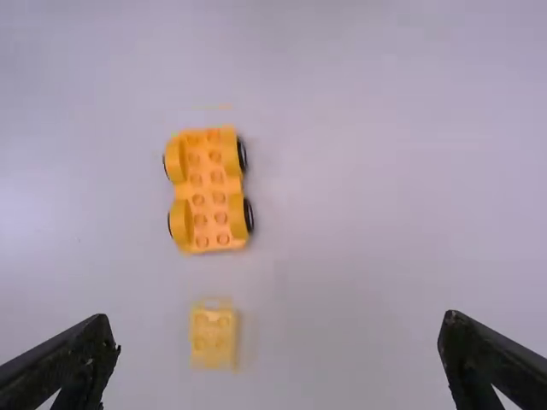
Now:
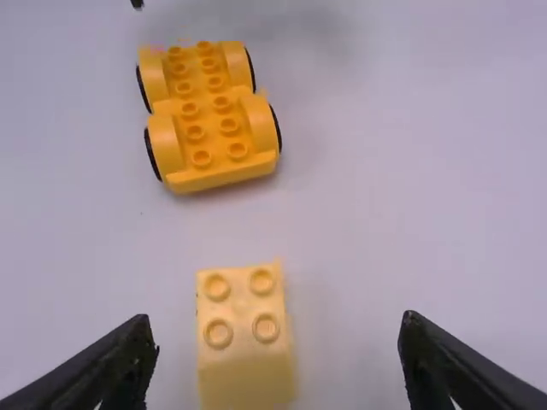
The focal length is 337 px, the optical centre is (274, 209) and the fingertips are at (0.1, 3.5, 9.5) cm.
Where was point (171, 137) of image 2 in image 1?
[182, 223]
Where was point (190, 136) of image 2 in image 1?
[195, 221]
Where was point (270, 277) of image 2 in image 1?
[227, 319]
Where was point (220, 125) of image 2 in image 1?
[214, 219]
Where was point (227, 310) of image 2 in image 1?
[204, 332]
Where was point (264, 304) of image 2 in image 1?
[222, 331]
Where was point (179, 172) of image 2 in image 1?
[187, 245]
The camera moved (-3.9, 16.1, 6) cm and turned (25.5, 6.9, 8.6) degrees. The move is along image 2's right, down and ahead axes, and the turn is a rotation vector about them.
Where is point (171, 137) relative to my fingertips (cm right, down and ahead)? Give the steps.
Same point in image 1: (182, 223)
Lens distortion: small
With the camera's turn undone = (182, 223) rotated by (-25.5, -6.9, -8.6) degrees = (136, 413)
Parallax in y = 413 − 137 = 276 px
Pixels from centre = 413 − 209 = 204 px
Depth = (focal length × move down − pixels from centre × move ahead) ÷ parallax = (337 × 16.1 − 204 × 6) ÷ 276 = (5425.7 − 1224) ÷ 276 = 4201.7 ÷ 276 = 15.2 cm
Right of the camera = (x − centre x) × depth ÷ focal length = (171 − 274) × 15.2 ÷ 337 = -4.6 cm
Down from the camera = (y − centre y) × depth ÷ focal length = (137 − 209) × 15.2 ÷ 337 = -3.2 cm
Offset = (right, down, depth) − fingertips = (-4.6, -3.2, 15.2) − (0.1, 3.5, 9.5) = (-4.7, -6.7, 5.7) cm
Is that point where the fingertips would close? no
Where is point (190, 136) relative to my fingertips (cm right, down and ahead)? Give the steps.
Same point in image 1: (195, 221)
Lens distortion: small
With the camera's turn undone = (195, 221) rotated by (-25.5, -6.9, -8.6) degrees = (152, 407)
Parallax in y = 407 − 136 = 271 px
Pixels from centre = 407 − 209 = 198 px
Depth = (focal length × move down − pixels from centre × move ahead) ÷ parallax = (337 × 16.1 − 198 × 6) ÷ 271 = (5425.7 − 1188) ÷ 271 = 4237.7 ÷ 271 = 15.6 cm
Right of the camera = (x − centre x) × depth ÷ focal length = (190 − 274) × 15.6 ÷ 337 = -3.9 cm
Down from the camera = (y − centre y) × depth ÷ focal length = (136 − 209) × 15.6 ÷ 337 = -3.4 cm
Offset = (right, down, depth) − fingertips = (-3.9, -3.4, 15.6) − (0.1, 3.5, 9.5) = (-4.0, -6.9, 6.1) cm
Is that point where the fingertips would close? no
